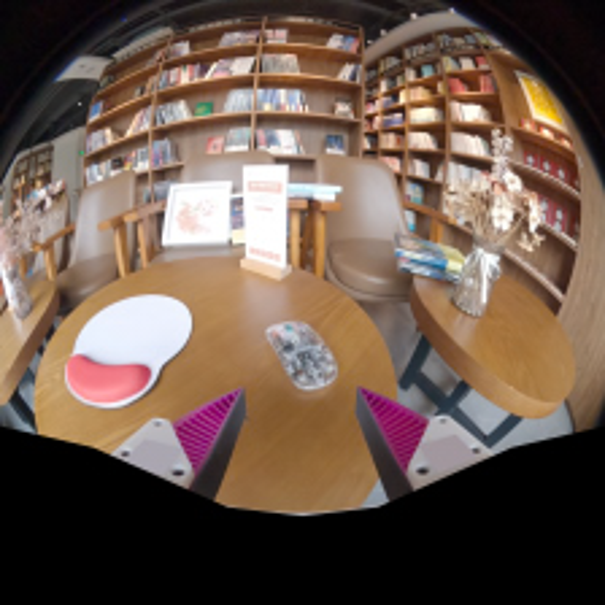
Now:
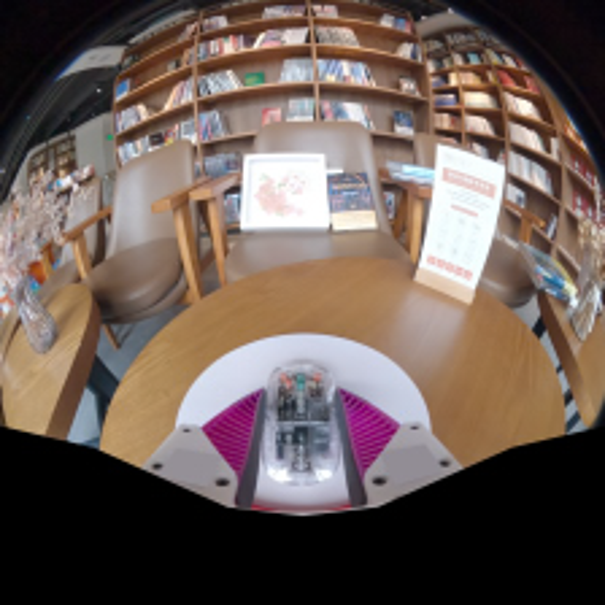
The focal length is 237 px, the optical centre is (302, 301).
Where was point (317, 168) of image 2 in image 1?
[224, 194]
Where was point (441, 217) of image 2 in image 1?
[251, 217]
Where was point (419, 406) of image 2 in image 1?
[188, 330]
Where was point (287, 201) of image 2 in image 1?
[199, 221]
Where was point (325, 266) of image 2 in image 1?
[187, 262]
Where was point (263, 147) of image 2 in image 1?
[187, 177]
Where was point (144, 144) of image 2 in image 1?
[107, 167]
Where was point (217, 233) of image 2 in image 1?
[143, 248]
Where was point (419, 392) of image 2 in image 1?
[193, 324]
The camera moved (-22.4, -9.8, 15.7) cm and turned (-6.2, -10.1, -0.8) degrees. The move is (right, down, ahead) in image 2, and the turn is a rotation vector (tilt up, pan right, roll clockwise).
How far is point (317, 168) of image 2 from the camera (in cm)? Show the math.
Match in image 1: (224, 194)
Lens distortion: too large to triangulate
Depth ≈ 74.8 cm
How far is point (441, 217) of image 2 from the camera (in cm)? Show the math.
Match in image 1: (251, 217)
Lens distortion: too large to triangulate
Depth ≈ 28.5 cm
